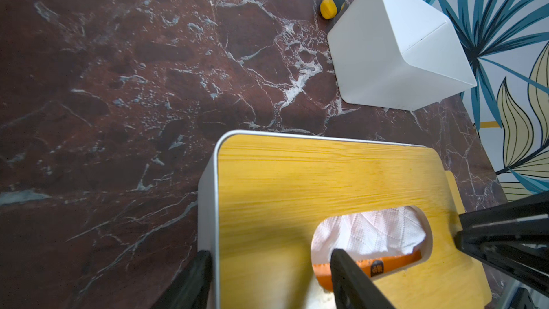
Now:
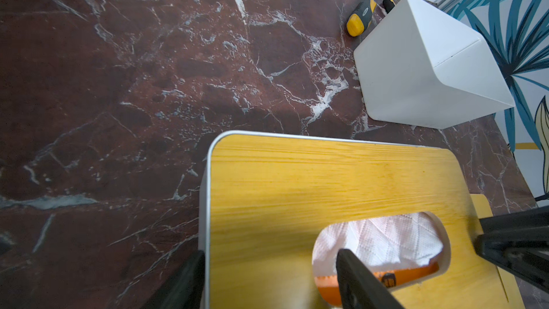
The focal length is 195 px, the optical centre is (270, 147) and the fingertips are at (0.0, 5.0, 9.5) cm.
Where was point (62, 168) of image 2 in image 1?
[4, 163]
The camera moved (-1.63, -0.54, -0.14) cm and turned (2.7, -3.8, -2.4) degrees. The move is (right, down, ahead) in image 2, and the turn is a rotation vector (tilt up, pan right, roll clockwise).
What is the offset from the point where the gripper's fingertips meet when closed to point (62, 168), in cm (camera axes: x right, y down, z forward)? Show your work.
Same point in image 1: (4, 163)
Lens distortion: small
With the camera's turn undone = (4, 163) rotated by (-2.7, 3.8, 2.4) degrees = (37, 161)
Disparity in x = 37 - 62 = -25 px
Pixels from centre = 37 - 270 = -233 px
Depth = (focal length * move right - pixels from centre * move ahead) / disparity = (195 * (-1.63) - (-233) * (-0.14)) / (-25) = (-317.85 - 32.62) / (-25) = -350.47 / (-25) = 14.0 cm
Right of the camera = (x - centre x) * depth / focal length = (62 - 270) * 14.0 / 195 = -14.9 cm
Down from the camera = (y - centre y) * depth / focal length = (168 - 147) * 14.0 / 195 = 1.5 cm
From the fingertips = (right, down, depth) - fingertips = (-14.9, 1.5, 14.0) - (0.0, 5.0, 9.5) = (-14.9, -3.5, 4.5) cm
Between the fingers? no
